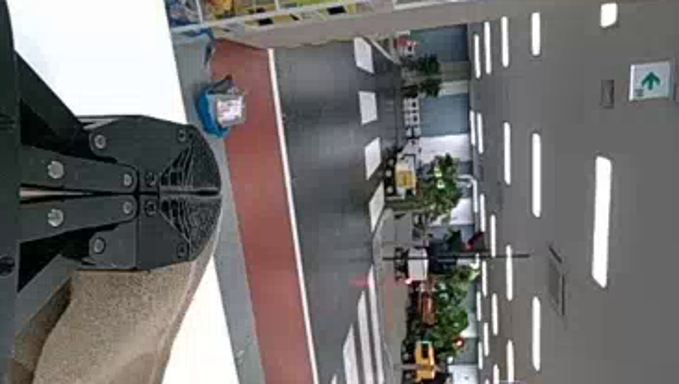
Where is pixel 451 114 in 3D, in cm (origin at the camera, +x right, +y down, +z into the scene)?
(343.4, -237.7, 1212.8)

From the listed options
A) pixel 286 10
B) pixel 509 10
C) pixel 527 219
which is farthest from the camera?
pixel 527 219

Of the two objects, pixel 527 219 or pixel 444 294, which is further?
pixel 444 294

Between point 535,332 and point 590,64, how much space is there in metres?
4.628

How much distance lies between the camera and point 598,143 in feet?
12.400

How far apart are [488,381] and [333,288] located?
892.9cm

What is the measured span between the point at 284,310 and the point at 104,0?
2.783 m

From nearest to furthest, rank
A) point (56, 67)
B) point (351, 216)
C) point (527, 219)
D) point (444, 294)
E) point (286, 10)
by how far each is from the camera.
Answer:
point (56, 67) < point (286, 10) < point (351, 216) < point (527, 219) < point (444, 294)

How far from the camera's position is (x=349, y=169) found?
17.926 ft

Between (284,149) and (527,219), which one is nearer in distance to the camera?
(284,149)

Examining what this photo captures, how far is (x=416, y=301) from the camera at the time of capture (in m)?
11.372

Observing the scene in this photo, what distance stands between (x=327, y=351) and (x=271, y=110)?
7.805 ft

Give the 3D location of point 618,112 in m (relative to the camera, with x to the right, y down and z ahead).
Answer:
(2.394, -0.684, 3.317)

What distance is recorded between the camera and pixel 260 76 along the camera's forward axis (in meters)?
2.829

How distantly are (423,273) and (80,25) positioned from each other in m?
8.679

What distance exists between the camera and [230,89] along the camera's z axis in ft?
6.954

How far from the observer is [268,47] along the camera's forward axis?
277.4cm

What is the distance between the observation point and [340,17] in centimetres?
211.3

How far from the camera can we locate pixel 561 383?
5.339m

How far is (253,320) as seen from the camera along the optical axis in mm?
2460

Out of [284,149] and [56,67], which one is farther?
[284,149]

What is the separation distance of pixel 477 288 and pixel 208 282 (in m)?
12.129

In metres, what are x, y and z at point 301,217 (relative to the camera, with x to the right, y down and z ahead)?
(-0.322, 0.224, 3.473)
